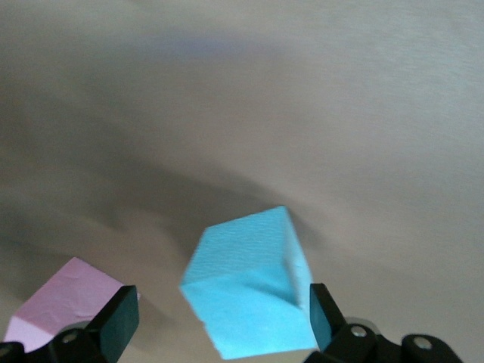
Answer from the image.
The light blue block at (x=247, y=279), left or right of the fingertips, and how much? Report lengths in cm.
right 1.2
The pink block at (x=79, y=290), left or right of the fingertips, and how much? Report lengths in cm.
left 11.3
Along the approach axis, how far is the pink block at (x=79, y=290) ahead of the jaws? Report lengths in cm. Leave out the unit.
5.4
